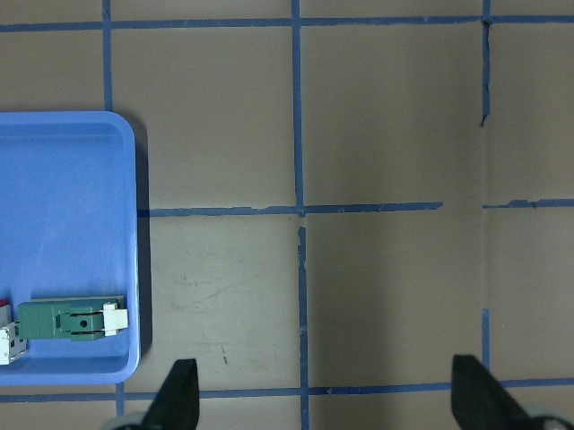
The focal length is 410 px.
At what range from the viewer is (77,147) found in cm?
52.2

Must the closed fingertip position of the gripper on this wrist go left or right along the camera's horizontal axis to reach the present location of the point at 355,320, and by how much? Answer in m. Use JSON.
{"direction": "right", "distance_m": 0.072}

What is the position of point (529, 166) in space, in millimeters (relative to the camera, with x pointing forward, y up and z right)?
(540, 63, 311)

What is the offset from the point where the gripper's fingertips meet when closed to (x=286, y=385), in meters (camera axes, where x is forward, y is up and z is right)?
(0.382, -0.166, -0.018)

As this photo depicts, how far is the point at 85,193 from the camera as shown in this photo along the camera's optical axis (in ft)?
1.720

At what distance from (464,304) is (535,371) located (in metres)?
0.135

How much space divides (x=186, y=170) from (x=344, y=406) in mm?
370

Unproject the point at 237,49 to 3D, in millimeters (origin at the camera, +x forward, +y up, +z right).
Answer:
(525, 209, -68)

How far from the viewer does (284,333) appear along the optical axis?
540 millimetres

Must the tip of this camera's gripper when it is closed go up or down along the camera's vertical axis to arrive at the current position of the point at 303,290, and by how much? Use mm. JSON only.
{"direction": "down", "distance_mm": 41}

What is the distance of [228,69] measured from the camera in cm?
52.6

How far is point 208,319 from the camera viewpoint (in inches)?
21.14

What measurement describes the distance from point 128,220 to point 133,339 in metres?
0.146

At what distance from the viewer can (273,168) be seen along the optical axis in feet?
1.745

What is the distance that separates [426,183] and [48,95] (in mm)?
494

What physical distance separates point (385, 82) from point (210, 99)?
0.224 meters

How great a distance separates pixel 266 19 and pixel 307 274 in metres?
0.330

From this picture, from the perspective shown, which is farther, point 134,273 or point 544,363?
point 544,363

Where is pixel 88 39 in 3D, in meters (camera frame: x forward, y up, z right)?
(0.521, 0.220, -0.255)

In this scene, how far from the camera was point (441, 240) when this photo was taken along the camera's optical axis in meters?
0.541

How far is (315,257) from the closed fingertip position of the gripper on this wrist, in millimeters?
377

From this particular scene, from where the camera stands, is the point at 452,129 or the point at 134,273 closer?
the point at 134,273

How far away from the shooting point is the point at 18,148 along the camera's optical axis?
52.1 centimetres

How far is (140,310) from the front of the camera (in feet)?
1.751
